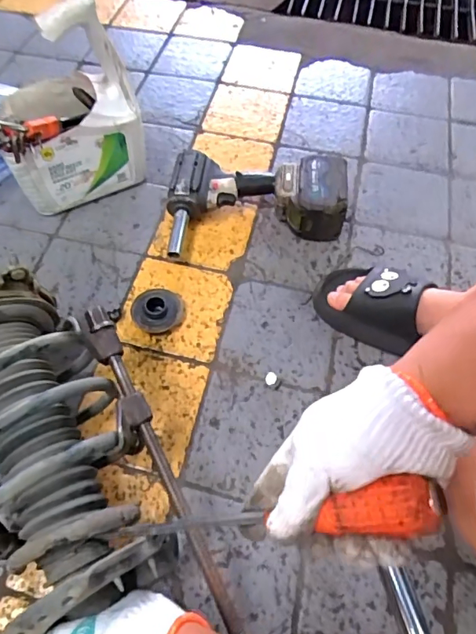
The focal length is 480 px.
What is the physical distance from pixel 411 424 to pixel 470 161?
743mm

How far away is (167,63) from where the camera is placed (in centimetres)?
101.9

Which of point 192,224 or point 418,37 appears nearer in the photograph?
point 192,224

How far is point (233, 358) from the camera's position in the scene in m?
0.666

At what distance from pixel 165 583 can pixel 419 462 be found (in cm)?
36.3

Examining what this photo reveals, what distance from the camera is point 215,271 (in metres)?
0.738

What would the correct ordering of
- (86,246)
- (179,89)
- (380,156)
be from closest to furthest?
1. (86,246)
2. (380,156)
3. (179,89)

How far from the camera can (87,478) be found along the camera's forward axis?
484mm

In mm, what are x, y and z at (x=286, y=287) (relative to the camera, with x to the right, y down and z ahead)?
(72, -45, 726)

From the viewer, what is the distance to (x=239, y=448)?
606 mm

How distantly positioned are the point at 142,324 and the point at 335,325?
0.892ft

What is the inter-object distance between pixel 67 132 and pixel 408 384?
60.7 centimetres

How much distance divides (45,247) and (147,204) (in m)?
0.184

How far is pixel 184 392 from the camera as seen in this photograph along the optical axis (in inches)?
25.16

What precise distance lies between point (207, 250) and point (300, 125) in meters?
0.344

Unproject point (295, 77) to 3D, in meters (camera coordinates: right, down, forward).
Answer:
(0.120, -0.500, 0.985)

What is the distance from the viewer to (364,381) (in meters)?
0.308

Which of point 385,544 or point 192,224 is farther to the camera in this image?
point 192,224

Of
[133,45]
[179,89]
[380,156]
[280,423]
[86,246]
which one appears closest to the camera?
[280,423]

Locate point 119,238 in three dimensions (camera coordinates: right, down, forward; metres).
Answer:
(-0.194, -0.130, 0.774)

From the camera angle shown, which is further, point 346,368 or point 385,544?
point 346,368

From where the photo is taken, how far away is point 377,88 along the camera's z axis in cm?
96.8

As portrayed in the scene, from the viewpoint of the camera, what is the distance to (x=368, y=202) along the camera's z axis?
81.7 cm
